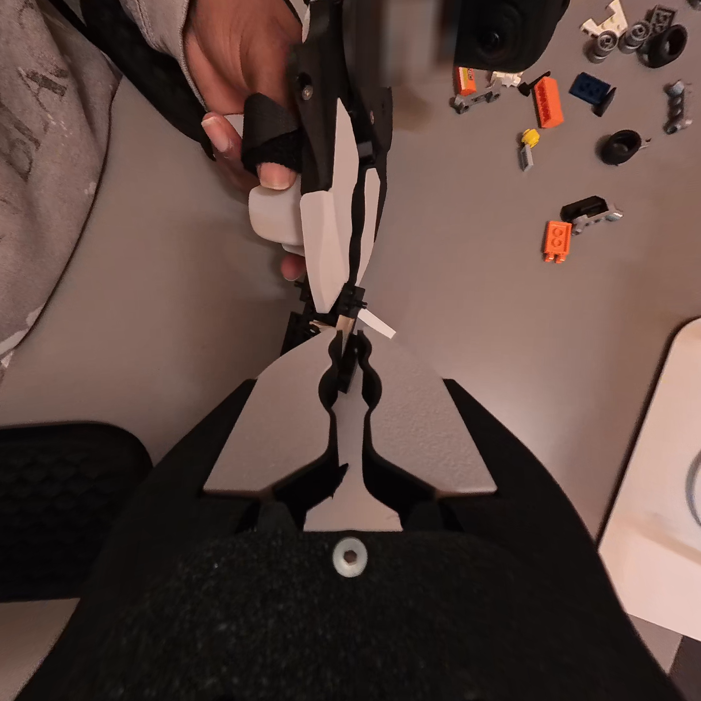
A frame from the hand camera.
Q1. what depth is the grey table located at column 474, row 303 at
A1. Around 0.226 metres.

Q2. Between the surface at column 391, row 488 and the surface at column 21, row 468, which is nearer the lens?
A2. Looks like the surface at column 391, row 488.

Q3. Next: the surface at column 513, row 16 or the surface at column 555, row 406, which is closer to the camera?
A3. The surface at column 513, row 16 is in front.

Q4. What's the z-distance of the surface at column 675, row 13 from the camera?
A4. The depth is 0.220 metres.

